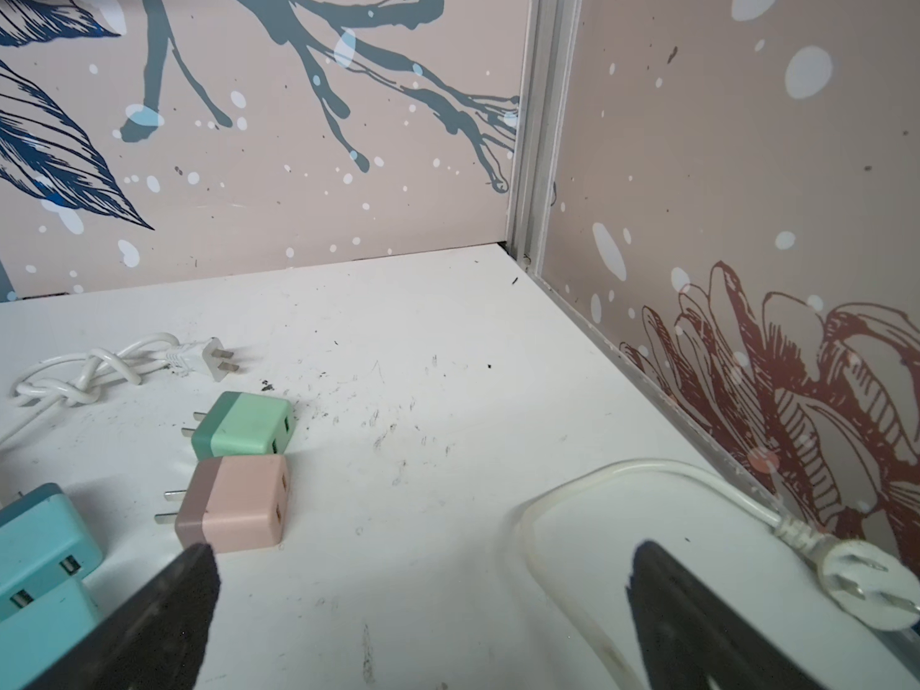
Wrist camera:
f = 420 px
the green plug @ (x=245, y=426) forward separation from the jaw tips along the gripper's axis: 13.6 centimetres.
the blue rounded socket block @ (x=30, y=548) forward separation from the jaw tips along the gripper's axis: 6.6 centimetres.
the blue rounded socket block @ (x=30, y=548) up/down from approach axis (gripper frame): 8.3 centimetres down.
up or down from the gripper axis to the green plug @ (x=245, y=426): Down.
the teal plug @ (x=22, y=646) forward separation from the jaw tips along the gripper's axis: 3.0 centimetres.
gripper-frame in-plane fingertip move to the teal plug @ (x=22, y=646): 15.1 centimetres left / 8.7 centimetres down.
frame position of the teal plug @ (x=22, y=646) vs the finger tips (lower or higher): Lower.
